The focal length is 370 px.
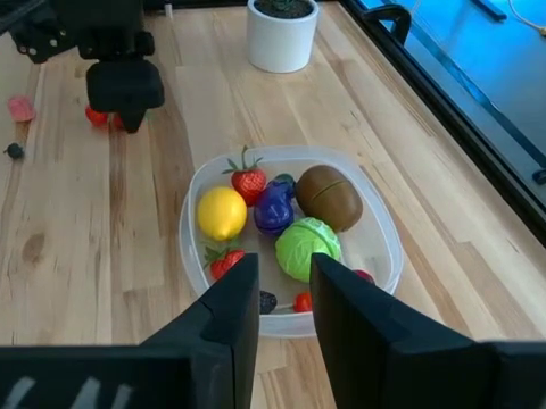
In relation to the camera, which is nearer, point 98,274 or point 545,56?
point 98,274

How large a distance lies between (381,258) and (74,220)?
28.8 centimetres

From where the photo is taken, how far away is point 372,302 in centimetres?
7.4

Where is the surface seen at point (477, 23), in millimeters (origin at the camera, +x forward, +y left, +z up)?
(2991, -1607, 1433)

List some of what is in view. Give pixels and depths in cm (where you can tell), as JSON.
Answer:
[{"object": "kiwi", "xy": [328, 197], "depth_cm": 32.1}, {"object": "lemon", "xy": [222, 213], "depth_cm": 30.8}, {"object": "purple fruit", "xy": [273, 205], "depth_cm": 31.9}, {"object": "green ball", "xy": [307, 247]}]

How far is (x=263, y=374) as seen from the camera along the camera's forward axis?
271mm

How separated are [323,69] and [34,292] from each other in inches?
18.06

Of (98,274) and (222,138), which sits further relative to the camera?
(222,138)

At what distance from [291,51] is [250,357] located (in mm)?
492

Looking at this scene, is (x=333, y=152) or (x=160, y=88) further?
(x=333, y=152)

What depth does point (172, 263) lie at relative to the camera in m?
0.320

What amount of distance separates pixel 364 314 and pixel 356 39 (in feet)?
2.077

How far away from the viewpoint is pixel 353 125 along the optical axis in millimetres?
470

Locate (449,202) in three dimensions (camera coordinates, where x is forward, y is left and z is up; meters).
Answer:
(0.404, -0.188, 0.002)

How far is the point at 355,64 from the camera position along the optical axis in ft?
1.859

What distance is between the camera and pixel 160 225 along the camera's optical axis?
34.3 centimetres

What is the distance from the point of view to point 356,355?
0.232ft

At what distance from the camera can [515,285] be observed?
13.65 inches
